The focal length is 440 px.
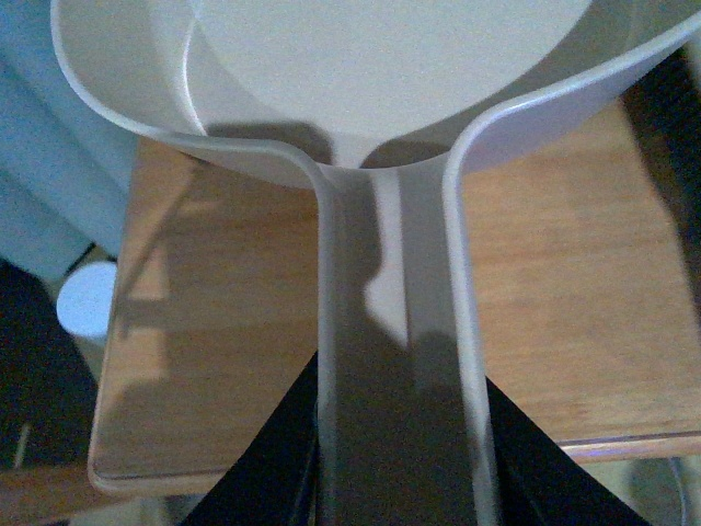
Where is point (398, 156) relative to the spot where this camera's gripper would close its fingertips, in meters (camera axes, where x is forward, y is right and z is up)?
(0.058, 0.009, 0.062)

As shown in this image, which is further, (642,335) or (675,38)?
(642,335)

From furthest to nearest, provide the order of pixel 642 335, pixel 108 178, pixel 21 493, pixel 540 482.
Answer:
1. pixel 108 178
2. pixel 21 493
3. pixel 642 335
4. pixel 540 482

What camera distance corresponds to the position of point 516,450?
0.073 m

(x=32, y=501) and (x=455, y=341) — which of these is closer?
(x=455, y=341)

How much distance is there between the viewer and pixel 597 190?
0.268 meters

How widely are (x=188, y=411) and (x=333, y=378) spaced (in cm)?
19.0

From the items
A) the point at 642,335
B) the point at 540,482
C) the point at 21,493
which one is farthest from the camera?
the point at 21,493

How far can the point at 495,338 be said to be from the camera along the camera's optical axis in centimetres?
23.7

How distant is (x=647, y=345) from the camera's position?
22.9cm

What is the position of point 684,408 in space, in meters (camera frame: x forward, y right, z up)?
(0.216, 0.167, -0.070)

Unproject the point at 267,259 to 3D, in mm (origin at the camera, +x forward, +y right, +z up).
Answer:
(268, -50, 6)

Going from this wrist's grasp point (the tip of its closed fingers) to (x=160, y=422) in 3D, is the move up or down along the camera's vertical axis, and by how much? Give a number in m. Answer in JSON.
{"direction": "down", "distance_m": 0.061}

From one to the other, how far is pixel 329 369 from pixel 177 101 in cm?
15.1

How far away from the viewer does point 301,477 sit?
6.6 centimetres

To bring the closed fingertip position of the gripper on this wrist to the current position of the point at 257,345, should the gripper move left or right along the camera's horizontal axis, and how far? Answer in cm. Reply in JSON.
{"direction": "left", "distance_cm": 6.1}

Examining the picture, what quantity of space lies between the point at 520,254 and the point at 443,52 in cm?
13.4

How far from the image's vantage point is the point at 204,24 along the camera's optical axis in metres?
0.189

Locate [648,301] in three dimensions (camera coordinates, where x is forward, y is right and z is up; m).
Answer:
(0.238, 0.165, -0.018)

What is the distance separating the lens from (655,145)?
27.7 centimetres

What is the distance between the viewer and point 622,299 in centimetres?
24.0

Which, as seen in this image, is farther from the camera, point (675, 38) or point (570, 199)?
point (570, 199)

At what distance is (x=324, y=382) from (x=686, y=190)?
289 millimetres

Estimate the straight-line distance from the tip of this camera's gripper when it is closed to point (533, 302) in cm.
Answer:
17.0

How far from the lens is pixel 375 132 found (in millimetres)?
163

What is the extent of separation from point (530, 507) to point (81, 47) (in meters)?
0.171

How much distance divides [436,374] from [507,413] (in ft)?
0.052
